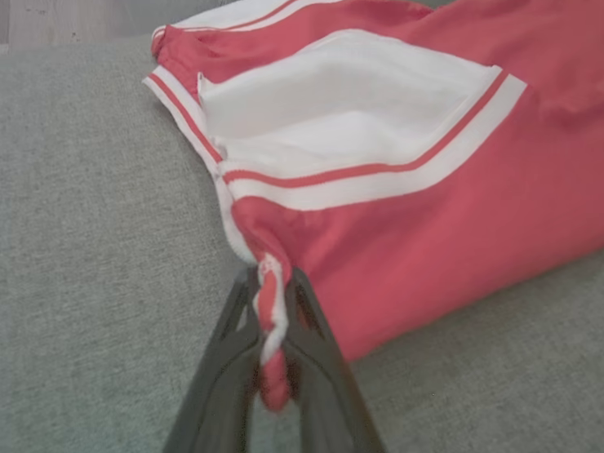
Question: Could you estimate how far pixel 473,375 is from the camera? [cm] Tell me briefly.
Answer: Somewhere near 12.3 centimetres.

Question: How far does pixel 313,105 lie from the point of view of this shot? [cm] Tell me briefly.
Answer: The camera is 17.1 centimetres from pixel 313,105.

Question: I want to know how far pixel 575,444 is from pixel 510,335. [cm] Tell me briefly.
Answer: The distance is about 3.5 centimetres.

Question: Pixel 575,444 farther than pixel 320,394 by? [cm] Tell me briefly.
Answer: Around 4.8 centimetres deeper.

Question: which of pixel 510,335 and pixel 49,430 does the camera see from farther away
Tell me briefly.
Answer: pixel 510,335

